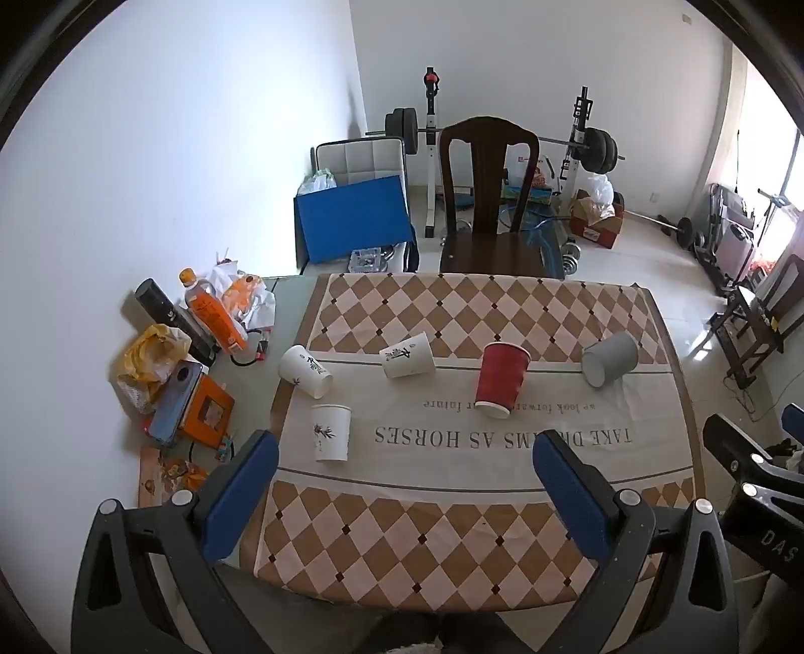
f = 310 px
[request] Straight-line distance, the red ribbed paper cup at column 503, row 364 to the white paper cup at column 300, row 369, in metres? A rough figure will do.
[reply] About 0.35 metres, straight-line.
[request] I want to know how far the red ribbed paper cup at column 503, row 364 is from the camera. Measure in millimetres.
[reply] I'd estimate 487 millimetres.
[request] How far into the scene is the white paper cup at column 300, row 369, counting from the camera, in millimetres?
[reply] Its depth is about 526 millimetres.
